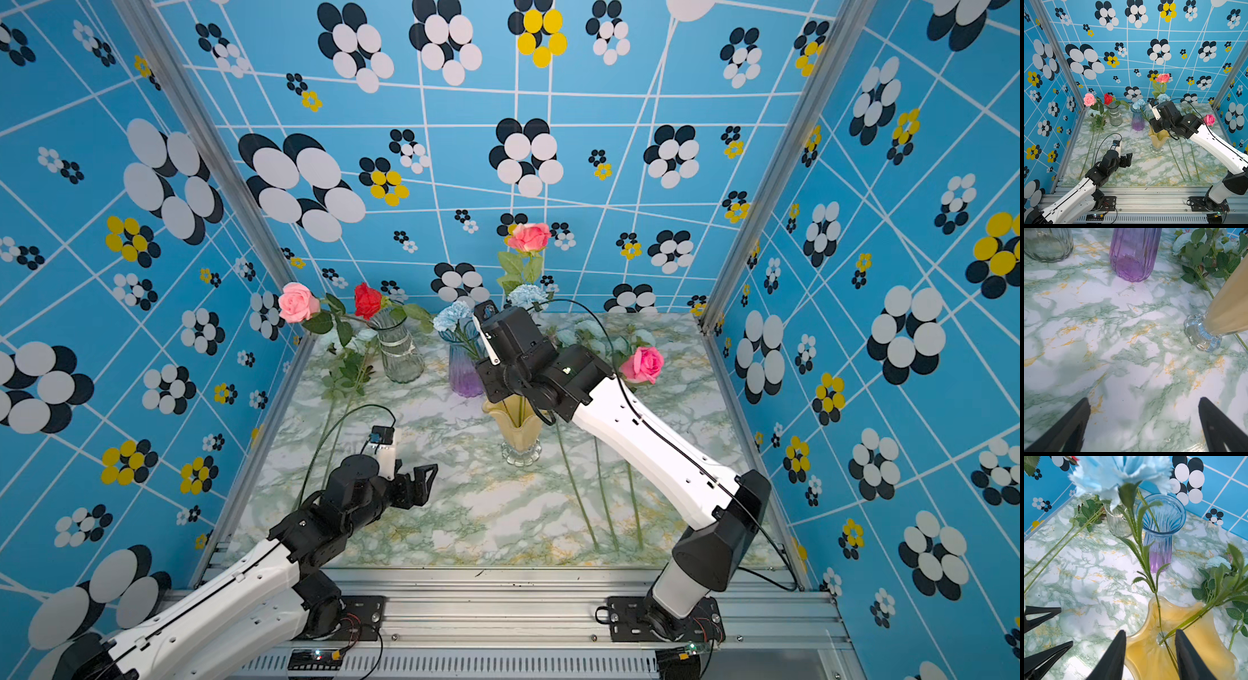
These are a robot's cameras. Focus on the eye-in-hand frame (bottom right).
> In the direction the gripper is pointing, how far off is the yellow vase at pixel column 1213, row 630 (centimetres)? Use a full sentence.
Only counting the approach direction, the yellow vase at pixel column 1213, row 630 is forward of the fingertip plane by 6.0 centimetres.
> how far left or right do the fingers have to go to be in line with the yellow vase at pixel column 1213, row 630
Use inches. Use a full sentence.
Centering the tool tip on the yellow vase at pixel column 1213, row 630 calls for a sideways translation of 3.7 inches right.
